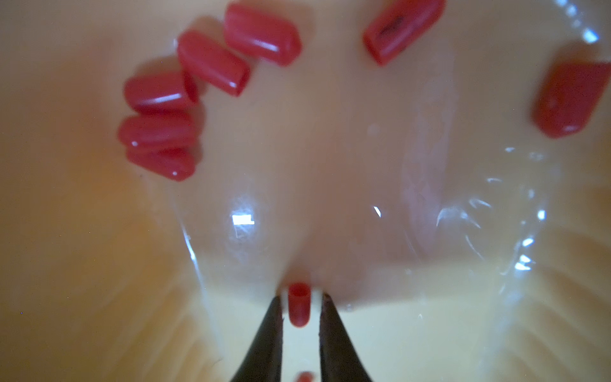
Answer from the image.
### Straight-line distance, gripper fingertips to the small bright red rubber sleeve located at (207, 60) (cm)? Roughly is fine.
About 9 centimeters.

